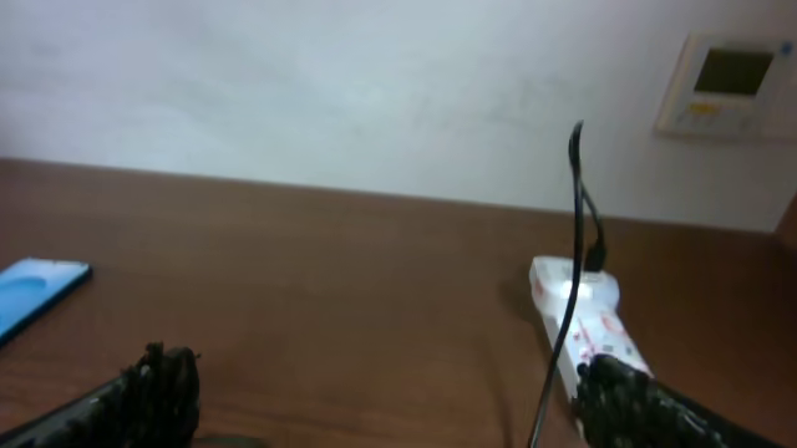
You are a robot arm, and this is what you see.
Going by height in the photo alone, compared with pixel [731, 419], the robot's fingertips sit higher.
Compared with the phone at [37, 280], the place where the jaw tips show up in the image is lower.
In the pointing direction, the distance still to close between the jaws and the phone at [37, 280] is 9.6 in.
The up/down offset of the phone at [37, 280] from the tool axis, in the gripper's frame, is 5.3 in down.
